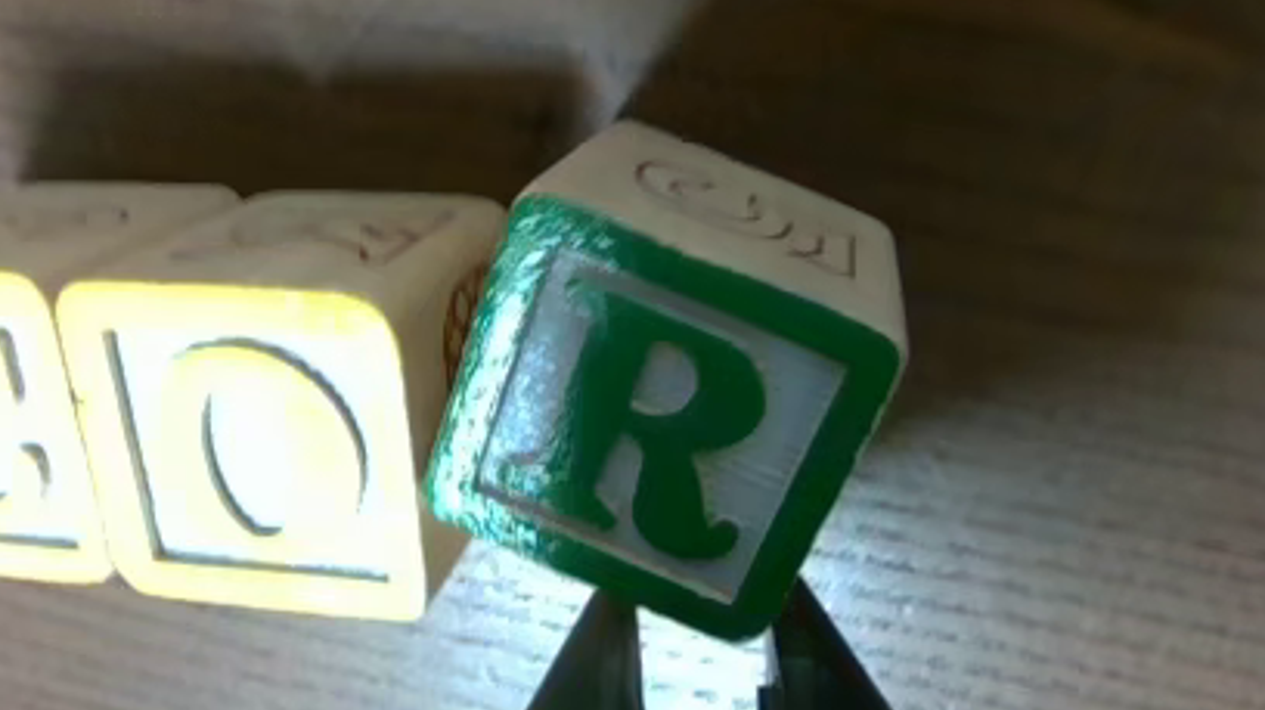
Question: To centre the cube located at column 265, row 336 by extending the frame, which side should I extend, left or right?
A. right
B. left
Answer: B

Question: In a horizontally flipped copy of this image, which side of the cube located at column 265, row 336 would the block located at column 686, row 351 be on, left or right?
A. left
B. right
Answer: A

